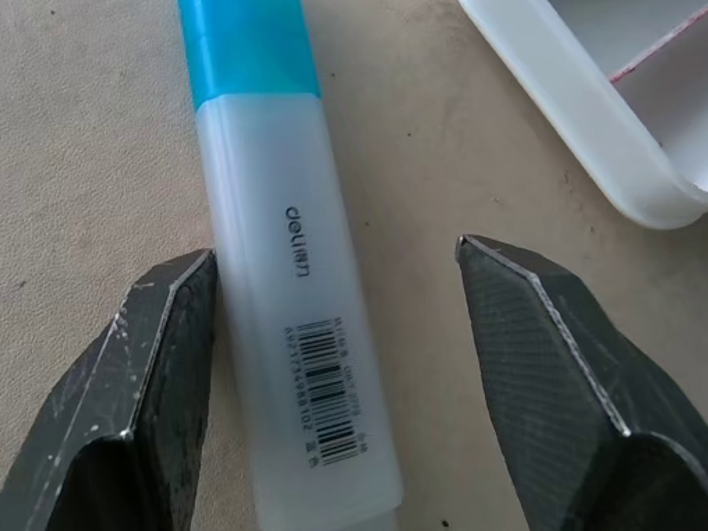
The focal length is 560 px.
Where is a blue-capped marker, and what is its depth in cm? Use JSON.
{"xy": [275, 251], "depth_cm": 9.6}
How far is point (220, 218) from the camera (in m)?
0.10
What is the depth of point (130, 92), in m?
0.11
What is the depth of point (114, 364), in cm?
6.6
